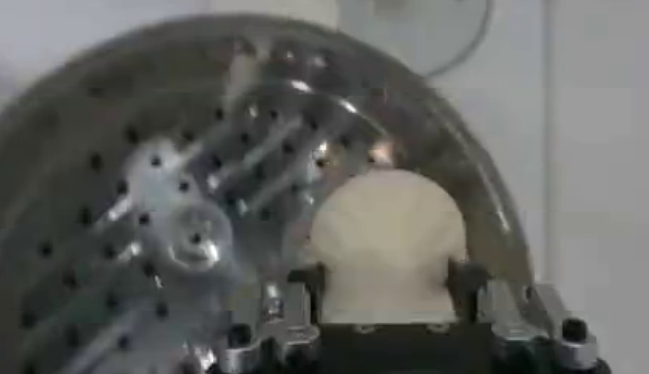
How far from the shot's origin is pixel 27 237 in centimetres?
28.6

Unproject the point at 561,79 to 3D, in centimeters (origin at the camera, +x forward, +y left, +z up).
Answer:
(57.7, -28.5, 12.8)

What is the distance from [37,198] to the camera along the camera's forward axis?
0.290m

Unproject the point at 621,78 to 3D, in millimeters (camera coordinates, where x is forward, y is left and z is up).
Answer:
(485, -304, 111)

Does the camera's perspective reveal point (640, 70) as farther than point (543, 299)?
Yes

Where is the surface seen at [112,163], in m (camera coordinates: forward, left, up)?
(0.306, 0.124, 0.014)

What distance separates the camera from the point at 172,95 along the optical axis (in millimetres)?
319

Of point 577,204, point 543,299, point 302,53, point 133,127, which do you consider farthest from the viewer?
point 577,204

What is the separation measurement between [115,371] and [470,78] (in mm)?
453

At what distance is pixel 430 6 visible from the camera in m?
0.563

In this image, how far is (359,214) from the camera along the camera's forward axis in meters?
0.205

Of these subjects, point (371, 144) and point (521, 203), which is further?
point (521, 203)

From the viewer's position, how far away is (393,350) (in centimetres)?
12.7

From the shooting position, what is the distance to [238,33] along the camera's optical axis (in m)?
0.261

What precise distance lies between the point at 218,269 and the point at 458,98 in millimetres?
356

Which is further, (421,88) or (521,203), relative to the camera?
(521,203)

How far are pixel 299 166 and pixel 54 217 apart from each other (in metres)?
0.142

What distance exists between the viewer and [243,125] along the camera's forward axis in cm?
33.0

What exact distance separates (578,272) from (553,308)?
0.413 metres

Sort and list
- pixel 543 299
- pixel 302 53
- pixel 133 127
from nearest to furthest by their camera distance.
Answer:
pixel 543 299
pixel 302 53
pixel 133 127

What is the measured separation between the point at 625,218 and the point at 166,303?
0.408 meters

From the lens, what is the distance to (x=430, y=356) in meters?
0.124

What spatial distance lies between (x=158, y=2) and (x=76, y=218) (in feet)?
0.936
